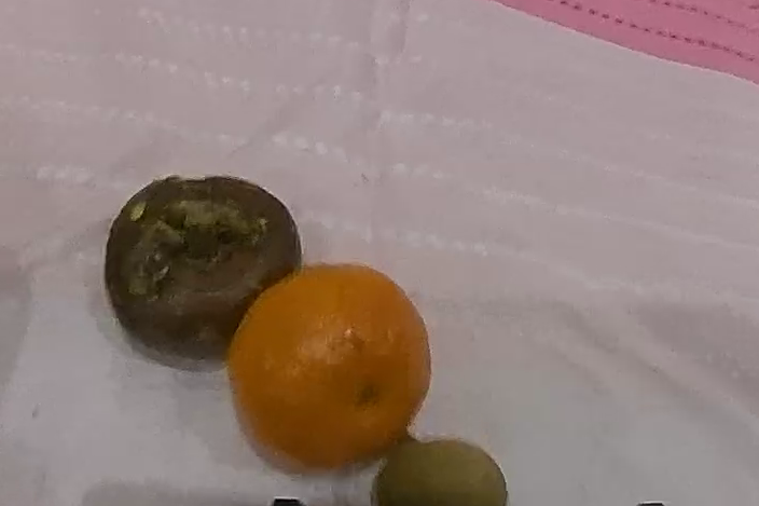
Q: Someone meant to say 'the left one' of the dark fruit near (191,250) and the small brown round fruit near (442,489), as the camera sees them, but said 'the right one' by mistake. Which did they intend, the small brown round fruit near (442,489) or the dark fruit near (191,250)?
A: the dark fruit
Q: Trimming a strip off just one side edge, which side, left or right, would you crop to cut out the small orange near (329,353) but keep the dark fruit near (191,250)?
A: right
